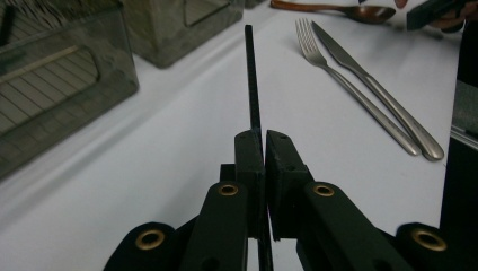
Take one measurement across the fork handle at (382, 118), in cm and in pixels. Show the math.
Physical size ~ 12.1 cm
Edge pixels: (331, 67), (417, 154)
Size in the image = sqrt((417 - 331)**2 + (154 - 67)**2) = 122 px
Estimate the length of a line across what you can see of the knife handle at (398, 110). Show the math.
Physical size ~ 10.9 cm
Edge pixels: (369, 75), (439, 159)
Size in the image = sqrt((439 - 369)**2 + (159 - 75)**2) = 109 px
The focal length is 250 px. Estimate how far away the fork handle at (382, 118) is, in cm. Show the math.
Depth = focal length * physical size / size in the image = 250 * 12.1 / 122 = 24.8 cm
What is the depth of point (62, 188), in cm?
16.8
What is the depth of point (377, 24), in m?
0.357
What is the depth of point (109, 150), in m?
0.189
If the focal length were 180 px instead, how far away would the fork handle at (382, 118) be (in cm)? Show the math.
Depth = focal length * physical size / size in the image = 180 * 12.1 / 122 = 17.9 cm
